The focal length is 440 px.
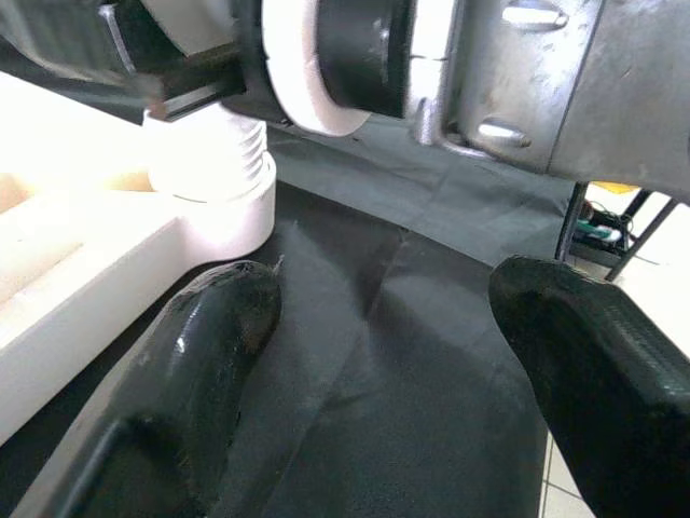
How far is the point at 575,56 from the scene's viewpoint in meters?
0.077

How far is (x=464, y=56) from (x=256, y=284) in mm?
61

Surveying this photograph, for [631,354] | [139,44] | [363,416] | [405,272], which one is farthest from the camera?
[405,272]

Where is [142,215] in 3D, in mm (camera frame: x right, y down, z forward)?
(-83, -19, 176)

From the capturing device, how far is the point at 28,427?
0.473 ft

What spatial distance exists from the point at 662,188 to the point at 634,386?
0.043 m

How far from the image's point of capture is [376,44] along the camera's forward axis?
8.8cm

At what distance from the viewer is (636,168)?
0.253ft

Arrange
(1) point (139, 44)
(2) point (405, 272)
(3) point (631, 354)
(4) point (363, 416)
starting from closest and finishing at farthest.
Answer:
(3) point (631, 354)
(1) point (139, 44)
(4) point (363, 416)
(2) point (405, 272)

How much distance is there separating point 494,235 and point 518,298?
0.593ft

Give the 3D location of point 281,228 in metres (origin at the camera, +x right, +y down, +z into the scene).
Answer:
(-0.038, -0.019, 0.249)

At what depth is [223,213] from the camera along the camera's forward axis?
0.191m

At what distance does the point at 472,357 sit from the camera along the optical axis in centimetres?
19.3

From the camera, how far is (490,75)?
0.084m

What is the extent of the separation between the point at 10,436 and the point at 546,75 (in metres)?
0.181

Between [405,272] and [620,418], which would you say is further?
[405,272]

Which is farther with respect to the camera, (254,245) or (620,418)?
(254,245)

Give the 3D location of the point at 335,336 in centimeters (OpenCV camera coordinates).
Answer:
(-0.6, 3.4, 19.6)

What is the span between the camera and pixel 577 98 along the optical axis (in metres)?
0.080

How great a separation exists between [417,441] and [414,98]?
0.127 metres

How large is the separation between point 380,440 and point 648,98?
0.137 metres

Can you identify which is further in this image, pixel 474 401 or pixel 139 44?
pixel 474 401

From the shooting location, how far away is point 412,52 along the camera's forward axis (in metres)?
0.086
